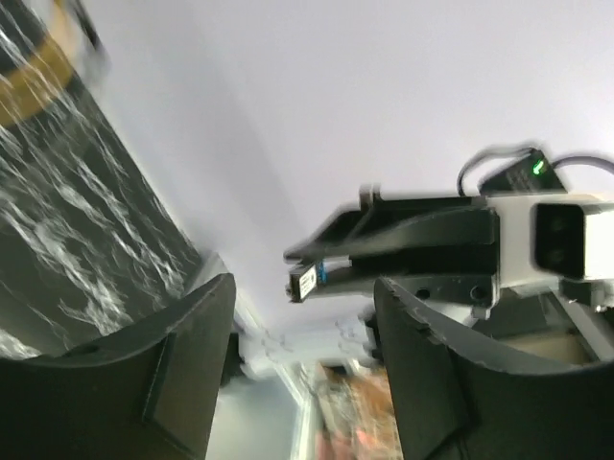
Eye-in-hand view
Q1. Say which is nearer to the lens: the surface at x=35, y=173 or the surface at x=156, y=84.
A1. the surface at x=35, y=173

Q2. What's the range from the camera to the surface at x=94, y=80? A rough figure will do.
A2. roughly 0.69 metres

Q3. Which is the far one, the surface at x=404, y=232 or the surface at x=342, y=358?
A3. the surface at x=342, y=358

Q4. Estimate the camera's range to the surface at x=56, y=187. A rough figure will do.
A4. roughly 0.54 metres

Q5. Can you estimate how far the surface at x=342, y=358 is from the surface at x=156, y=84? A rough figure will do.
A5. roughly 0.60 metres

Q6. How much distance separates the camera from the surface at x=449, y=357? A rough figure will do.
A6. roughly 0.07 metres

Q7. Report the point-to-point distance between the surface at x=56, y=187 and the surface at x=35, y=173. A rough figure will do.
A7. roughly 0.03 metres

